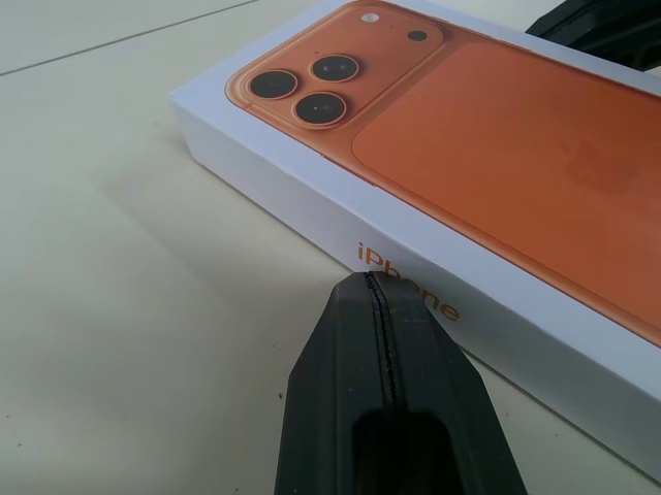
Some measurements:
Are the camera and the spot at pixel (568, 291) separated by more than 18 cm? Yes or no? No.
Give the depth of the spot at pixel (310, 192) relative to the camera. Approx. 9.3 cm.
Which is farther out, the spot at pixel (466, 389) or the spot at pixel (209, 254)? The spot at pixel (209, 254).
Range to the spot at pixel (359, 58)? Approx. 11.9 cm.
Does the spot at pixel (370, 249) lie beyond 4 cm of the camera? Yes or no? Yes.
